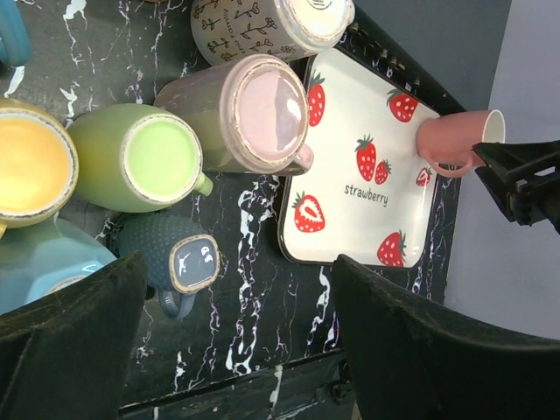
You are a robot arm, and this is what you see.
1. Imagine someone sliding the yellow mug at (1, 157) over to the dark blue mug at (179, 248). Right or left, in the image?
Right.
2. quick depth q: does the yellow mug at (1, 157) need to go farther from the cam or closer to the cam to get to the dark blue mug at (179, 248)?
Farther.
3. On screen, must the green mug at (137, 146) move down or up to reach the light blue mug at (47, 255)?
Down.
